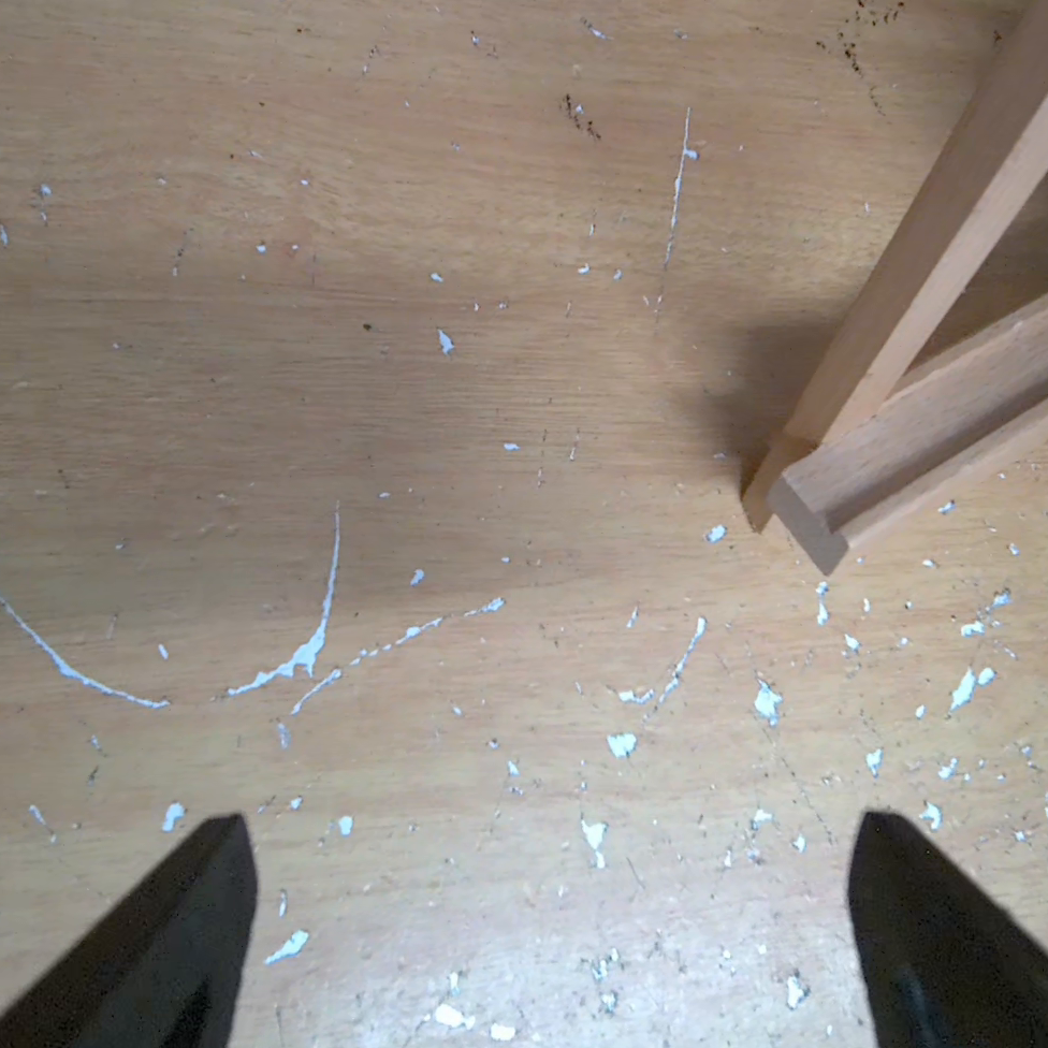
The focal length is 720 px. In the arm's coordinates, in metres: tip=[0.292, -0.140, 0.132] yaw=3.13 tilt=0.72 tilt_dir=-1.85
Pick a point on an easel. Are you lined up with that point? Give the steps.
Easel: pixel (1046, 117)
Where the gripper would land if lowered straight down: (443, 726)
Offset right in the image ~ 0.101 m
Offset up in the image ~ 0.117 m
Image right, in the arm's axes = (cos(yaw), sin(yaw)) = (cos(3.13), sin(3.13)) = (-1.000, 0.012)
Image up, in the arm's axes = (-sin(yaw), cos(yaw)) = (-0.012, -1.000)
Move = offset right * image right + offset up * image up = 0.101 * (-1.000, 0.012) + 0.117 * (-0.012, -1.000) = (-0.102, -0.116) m
Goal = tip + move = (0.292, -0.140) + (-0.102, -0.116) = (0.190, -0.256) m
Length of the move = sqrt((-0.102)**2 + (-0.116)**2) = 0.154 m
Lined up (within 0.02 m)? 0.154 >= 0.02, so no
